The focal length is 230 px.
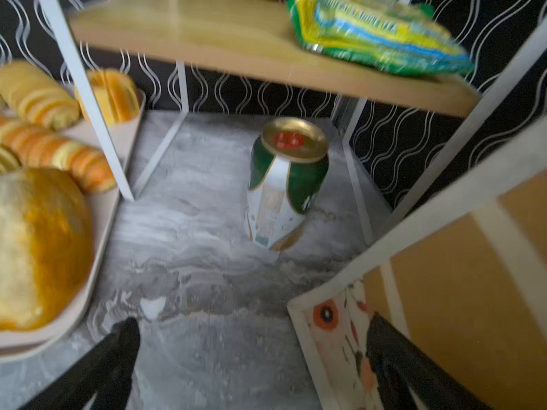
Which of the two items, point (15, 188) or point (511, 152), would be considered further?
point (15, 188)

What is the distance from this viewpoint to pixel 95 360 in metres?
0.067

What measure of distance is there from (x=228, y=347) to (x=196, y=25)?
0.791 feet

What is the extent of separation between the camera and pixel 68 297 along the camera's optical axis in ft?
0.542

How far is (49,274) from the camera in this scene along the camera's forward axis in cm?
15.4

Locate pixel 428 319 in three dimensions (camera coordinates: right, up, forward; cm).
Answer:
(6.6, -4.6, 10.7)

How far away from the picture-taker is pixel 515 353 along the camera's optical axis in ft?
0.263

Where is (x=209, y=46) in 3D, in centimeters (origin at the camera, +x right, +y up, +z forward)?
(-4.3, 9.8, 14.6)

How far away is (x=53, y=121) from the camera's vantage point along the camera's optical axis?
0.275 m

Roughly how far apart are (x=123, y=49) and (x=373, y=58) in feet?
0.554

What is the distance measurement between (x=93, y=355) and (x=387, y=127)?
452 mm

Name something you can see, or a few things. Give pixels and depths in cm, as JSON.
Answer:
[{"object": "can", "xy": [286, 181], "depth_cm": 17.5}]

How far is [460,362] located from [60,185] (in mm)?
287

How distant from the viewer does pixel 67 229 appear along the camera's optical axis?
6.73 inches

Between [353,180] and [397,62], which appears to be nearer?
[397,62]

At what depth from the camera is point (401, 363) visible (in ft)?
0.260

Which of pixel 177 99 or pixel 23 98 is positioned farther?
pixel 177 99

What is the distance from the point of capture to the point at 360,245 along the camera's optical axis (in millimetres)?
278
